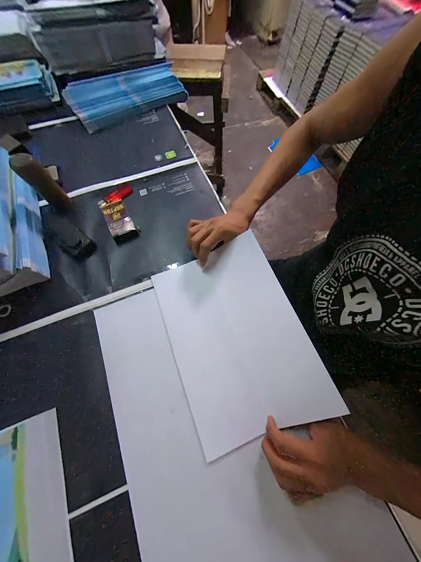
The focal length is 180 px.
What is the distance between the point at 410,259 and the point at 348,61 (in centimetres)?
212.3

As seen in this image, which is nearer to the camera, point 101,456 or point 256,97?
point 101,456

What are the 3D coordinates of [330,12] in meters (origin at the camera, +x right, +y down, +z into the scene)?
(0.938, -2.092, 1.438)

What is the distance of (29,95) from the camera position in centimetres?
50.4

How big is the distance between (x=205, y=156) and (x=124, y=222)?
1.523m

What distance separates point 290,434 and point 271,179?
43.9 centimetres

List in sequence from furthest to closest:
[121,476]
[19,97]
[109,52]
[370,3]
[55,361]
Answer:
1. [370,3]
2. [109,52]
3. [19,97]
4. [55,361]
5. [121,476]

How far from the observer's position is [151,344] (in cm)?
36.8

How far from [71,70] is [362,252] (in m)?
0.904

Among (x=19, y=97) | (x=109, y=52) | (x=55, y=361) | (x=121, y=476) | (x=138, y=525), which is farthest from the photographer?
(x=109, y=52)

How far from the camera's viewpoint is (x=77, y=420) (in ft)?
0.990

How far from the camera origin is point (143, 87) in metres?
0.530

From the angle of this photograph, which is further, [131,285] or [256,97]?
[256,97]

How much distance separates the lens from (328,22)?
1.439m

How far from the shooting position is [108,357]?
0.328 m

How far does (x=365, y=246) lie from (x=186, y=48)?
54.31 inches

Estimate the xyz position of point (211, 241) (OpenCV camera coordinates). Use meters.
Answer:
(0.002, -0.068, 0.320)

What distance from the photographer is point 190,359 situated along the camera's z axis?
319mm

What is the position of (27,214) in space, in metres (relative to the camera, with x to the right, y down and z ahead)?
(-0.377, -0.137, 0.378)

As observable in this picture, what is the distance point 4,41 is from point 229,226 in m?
0.871

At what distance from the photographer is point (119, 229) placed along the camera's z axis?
377 millimetres

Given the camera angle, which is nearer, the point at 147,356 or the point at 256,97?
the point at 147,356

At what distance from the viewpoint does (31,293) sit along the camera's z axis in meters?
0.352
